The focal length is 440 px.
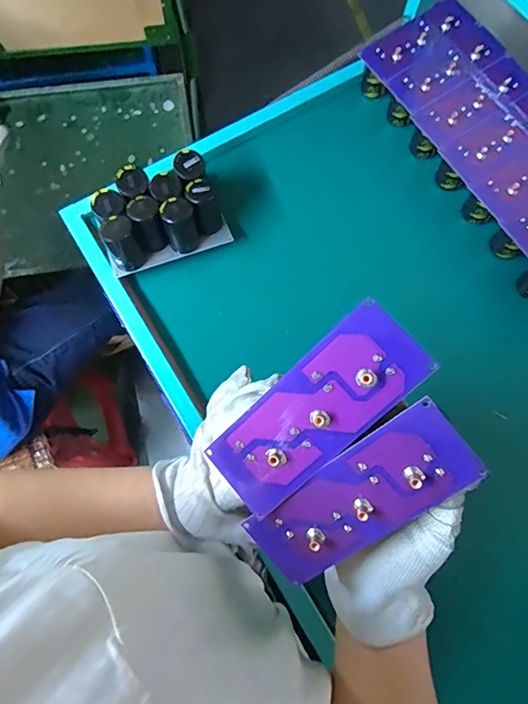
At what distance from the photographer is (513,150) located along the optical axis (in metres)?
0.489

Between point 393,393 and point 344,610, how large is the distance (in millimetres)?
161

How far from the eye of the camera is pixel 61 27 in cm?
106.0

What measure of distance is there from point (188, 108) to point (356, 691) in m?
1.307

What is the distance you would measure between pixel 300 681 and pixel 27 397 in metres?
0.740

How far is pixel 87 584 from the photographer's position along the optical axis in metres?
0.215

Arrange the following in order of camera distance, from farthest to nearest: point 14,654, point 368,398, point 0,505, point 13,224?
1. point 13,224
2. point 0,505
3. point 368,398
4. point 14,654

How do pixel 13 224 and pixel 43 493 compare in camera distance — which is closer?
pixel 43 493

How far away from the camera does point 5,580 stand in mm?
208

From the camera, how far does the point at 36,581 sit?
0.211 meters

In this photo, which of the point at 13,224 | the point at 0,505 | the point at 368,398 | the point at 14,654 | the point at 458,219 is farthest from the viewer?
the point at 13,224

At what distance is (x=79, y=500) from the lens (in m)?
0.344

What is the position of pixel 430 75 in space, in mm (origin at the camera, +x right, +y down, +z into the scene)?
(198, -328, 524)

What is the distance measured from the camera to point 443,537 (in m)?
0.260

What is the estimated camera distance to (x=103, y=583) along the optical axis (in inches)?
8.60

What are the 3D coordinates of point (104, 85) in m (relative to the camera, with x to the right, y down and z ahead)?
(-0.440, -0.735, 1.217)

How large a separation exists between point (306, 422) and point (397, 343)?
0.225 ft

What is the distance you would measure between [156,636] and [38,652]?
0.168 ft

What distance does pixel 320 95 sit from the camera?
56.7 cm

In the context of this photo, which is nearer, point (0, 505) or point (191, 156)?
point (0, 505)

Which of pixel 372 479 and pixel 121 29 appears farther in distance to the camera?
pixel 121 29

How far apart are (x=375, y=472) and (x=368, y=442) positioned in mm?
18

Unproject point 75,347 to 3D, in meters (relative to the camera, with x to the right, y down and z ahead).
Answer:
(-0.361, -0.008, 0.847)
